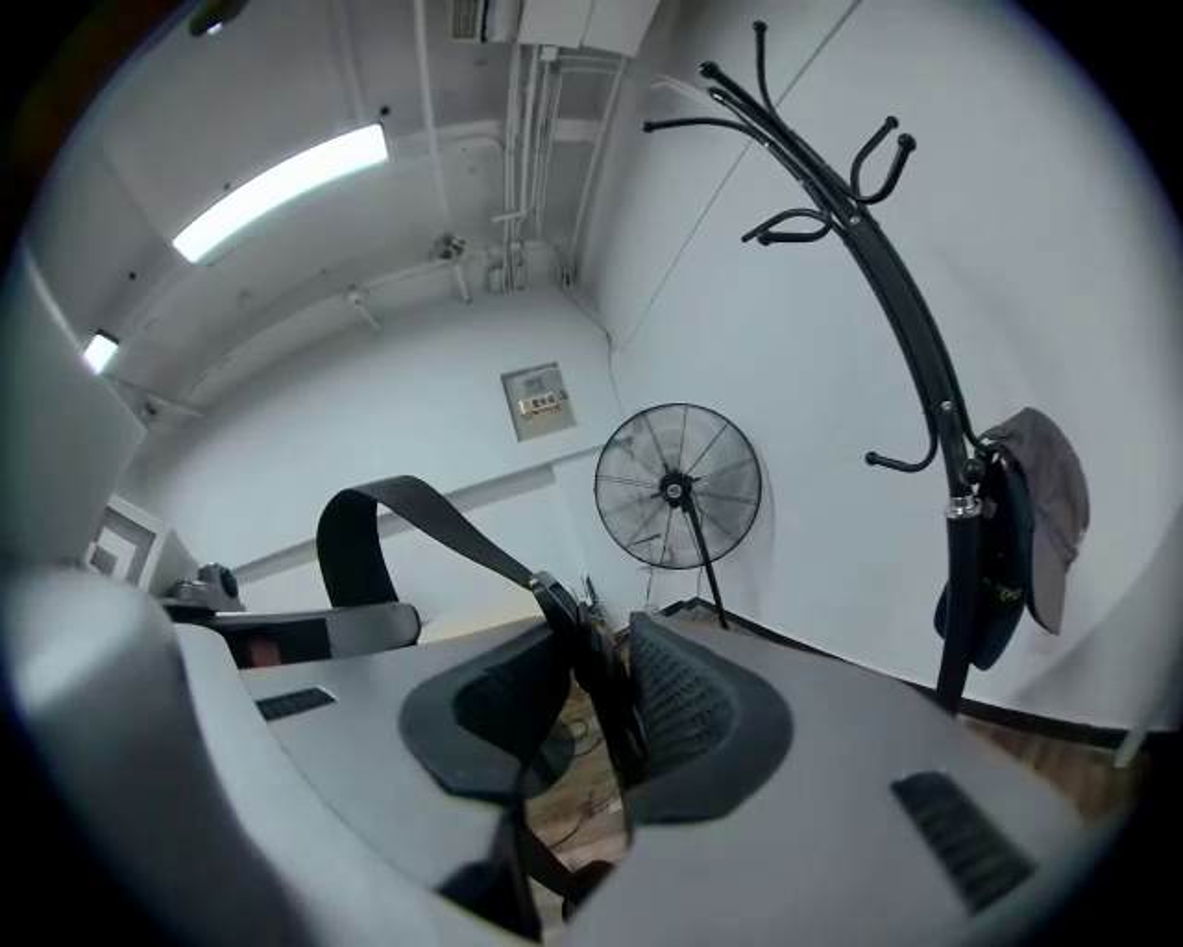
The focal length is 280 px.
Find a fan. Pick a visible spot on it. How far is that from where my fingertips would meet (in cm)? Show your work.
Where the fingertips would meet: pixel (581, 612), depth ~ 10.7 cm
Fan: pixel (675, 472), depth ~ 135.5 cm
Ahead = object depth - fingertip depth = 135.5 - 10.7 = 124.8 cm
Right of the fingertips ~ 38.5 cm
Down from the fingertips ~ -9.3 cm
Distance = sqrt(ahead**2 + right**2 + down**2) = sqrt(124.8**2 + 38.5**2 + (-9.3)**2) = 130.9 cm
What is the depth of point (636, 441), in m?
1.40
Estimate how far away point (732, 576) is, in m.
1.75
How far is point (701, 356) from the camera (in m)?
1.39
